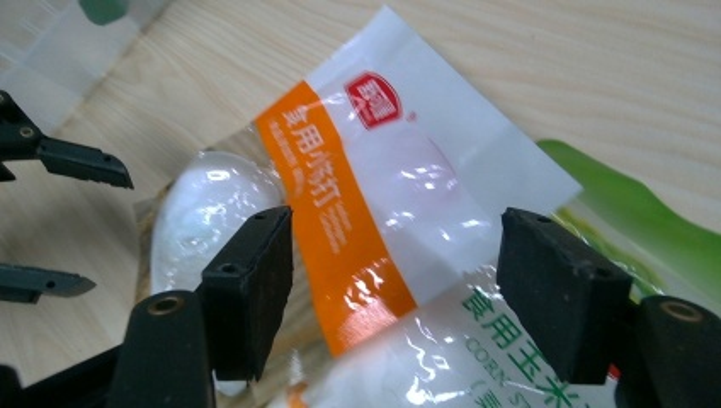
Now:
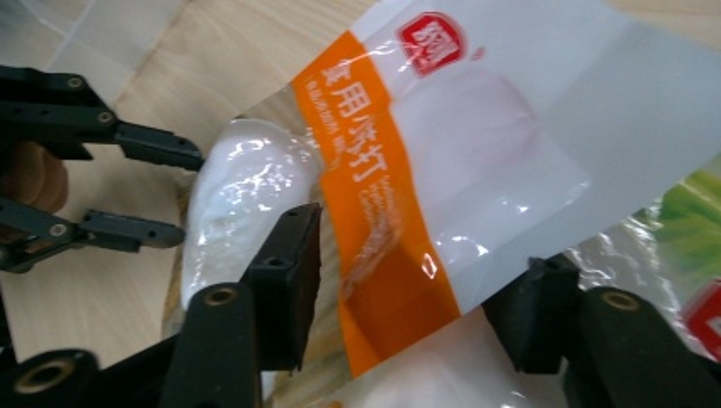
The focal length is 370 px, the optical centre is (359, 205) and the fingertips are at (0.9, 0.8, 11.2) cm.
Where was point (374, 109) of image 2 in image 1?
[328, 148]
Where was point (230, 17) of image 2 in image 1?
[186, 54]
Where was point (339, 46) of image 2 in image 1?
[296, 93]
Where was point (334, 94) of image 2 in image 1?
[293, 133]
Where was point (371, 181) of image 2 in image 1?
[328, 205]
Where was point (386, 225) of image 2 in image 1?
[345, 240]
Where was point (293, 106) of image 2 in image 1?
[257, 142]
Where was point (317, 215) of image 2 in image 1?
[285, 220]
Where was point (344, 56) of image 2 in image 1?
[301, 102]
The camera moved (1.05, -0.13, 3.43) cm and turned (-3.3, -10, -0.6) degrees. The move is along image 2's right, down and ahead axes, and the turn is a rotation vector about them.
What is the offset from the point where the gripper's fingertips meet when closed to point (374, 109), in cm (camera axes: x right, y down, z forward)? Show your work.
In image 1: (328, 148)
Lens distortion: small, but the parallax is too slight for a reliable depth
Depth ≈ 14.6 cm
Right of the camera = (x − centre x) × depth / focal length = (374 − 359) × 14.6 / 370 = 0.6 cm
Down from the camera = (y − centre y) × depth / focal length = (109 − 205) × 14.6 / 370 = -3.8 cm
Offset = (right, down, depth) − fingertips = (0.6, -3.8, 14.6) − (0.9, 0.8, 11.2) = (-0.3, -4.6, 3.4) cm
Between the fingers? no
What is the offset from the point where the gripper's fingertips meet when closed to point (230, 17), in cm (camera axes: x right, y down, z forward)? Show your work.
In image 1: (186, 54)
Lens distortion: small
With the camera's turn undone = (186, 54) rotated by (3.3, 10, 0.6) degrees = (258, 38)
Disparity in x = 258 − 230 = 28 px
Pixels from centre = 258 − 359 = -101 px
Depth = (focal length × move right − pixels from centre × move ahead) / disparity = (370 × 1.05 − (-101) × 3.43) / 28 = (388.5 − (-346.43)) / 28 = 734.93 / 28 = 26.2 cm
Right of the camera = (x − centre x) × depth / focal length = (230 − 359) × 26.2 / 370 = -9.1 cm
Down from the camera = (y − centre y) × depth / focal length = (17 − 205) × 26.2 / 370 = -13.3 cm
Offset = (right, down, depth) − fingertips = (-9.1, -13.3, 26.2) − (0.9, 0.8, 11.2) = (-10.0, -14.1, 15.0) cm
Between the fingers? no
